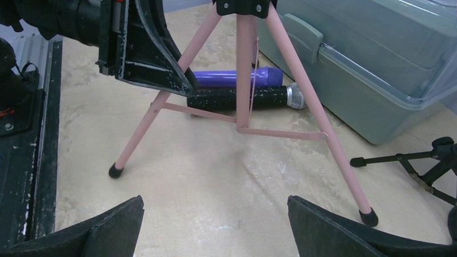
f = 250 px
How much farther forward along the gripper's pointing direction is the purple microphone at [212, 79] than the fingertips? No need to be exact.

38 cm in the pointing direction.

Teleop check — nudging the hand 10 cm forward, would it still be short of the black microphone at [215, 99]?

yes

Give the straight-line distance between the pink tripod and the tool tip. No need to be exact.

Around 20 cm, I'd say.

